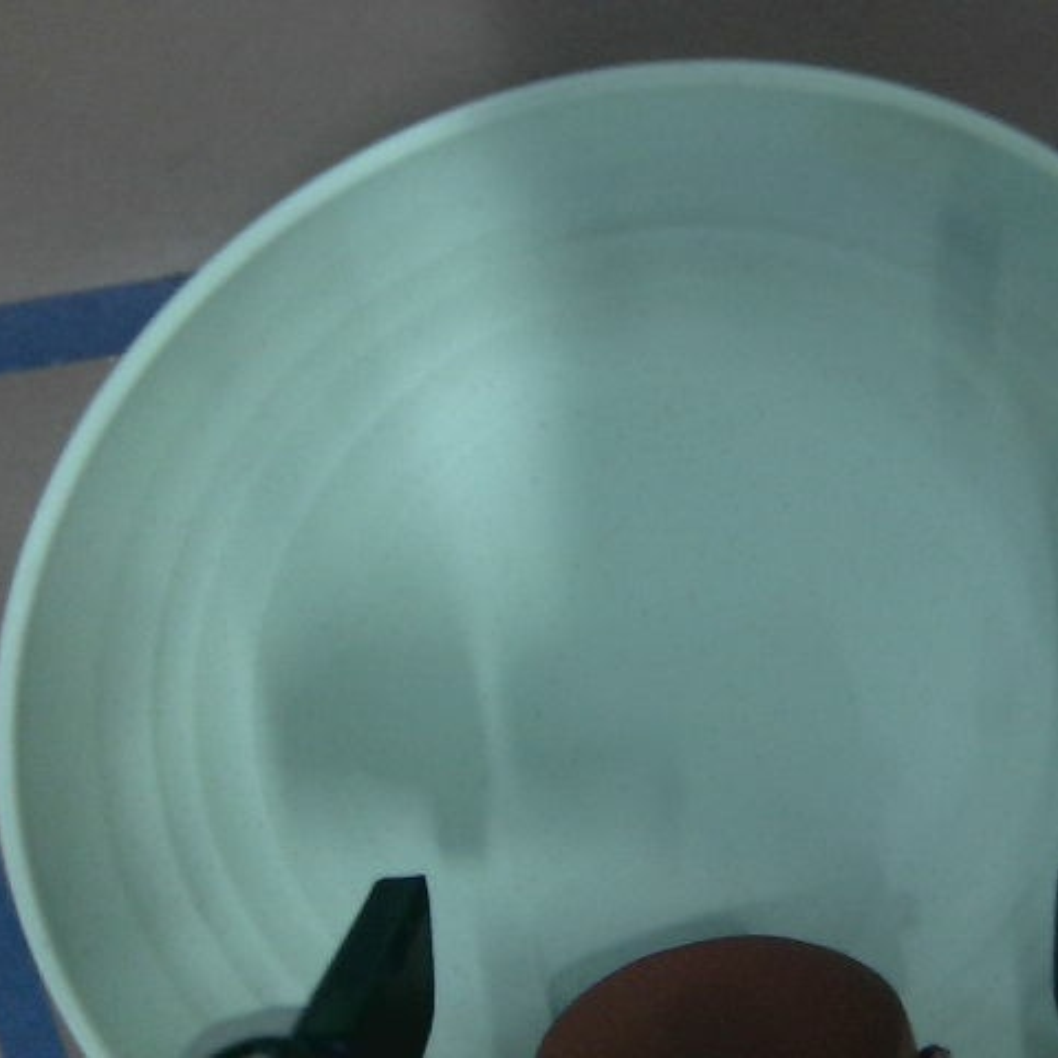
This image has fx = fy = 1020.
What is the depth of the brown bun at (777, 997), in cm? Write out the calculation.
Physical span ≈ 5.3 cm
Edges: (580, 997), (898, 997)
Apparent span = 898 - 580 = 318 px
Depth = focal length * physical span / apparent span = 1020 * 5.3 / 318 = 17.0 cm
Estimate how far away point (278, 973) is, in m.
0.165
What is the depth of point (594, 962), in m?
0.181
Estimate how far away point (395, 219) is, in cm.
13.5
